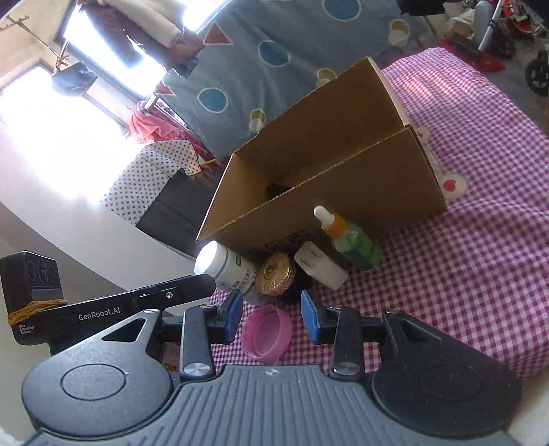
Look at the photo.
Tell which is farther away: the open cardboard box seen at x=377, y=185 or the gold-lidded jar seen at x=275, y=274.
The gold-lidded jar is further.
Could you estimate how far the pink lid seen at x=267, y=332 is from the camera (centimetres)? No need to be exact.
It's about 30cm away.
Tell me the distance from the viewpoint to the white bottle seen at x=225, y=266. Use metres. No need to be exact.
About 0.30m.
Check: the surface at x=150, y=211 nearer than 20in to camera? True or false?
False.
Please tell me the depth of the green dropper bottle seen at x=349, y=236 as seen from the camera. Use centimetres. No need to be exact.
23cm.
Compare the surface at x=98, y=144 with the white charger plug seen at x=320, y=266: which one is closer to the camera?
Pretty sure it's the white charger plug seen at x=320, y=266.
